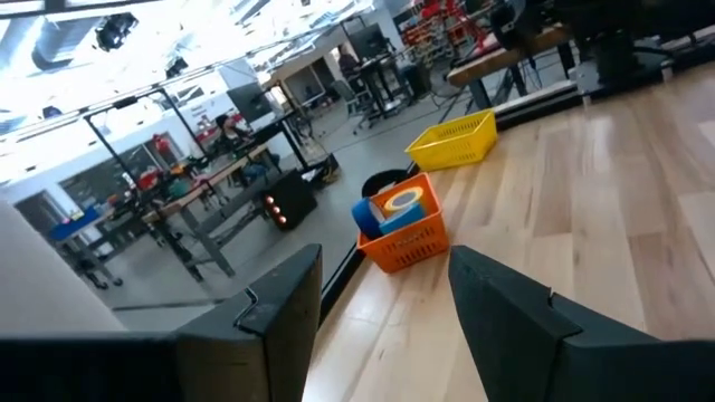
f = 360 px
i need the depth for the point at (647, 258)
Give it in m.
About 0.27 metres
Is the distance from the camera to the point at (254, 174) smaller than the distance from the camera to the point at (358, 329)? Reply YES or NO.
NO
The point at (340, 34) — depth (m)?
About 4.16 metres
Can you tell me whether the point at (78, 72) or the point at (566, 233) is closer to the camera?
The point at (566, 233)
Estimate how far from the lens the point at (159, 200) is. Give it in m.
About 3.27 metres
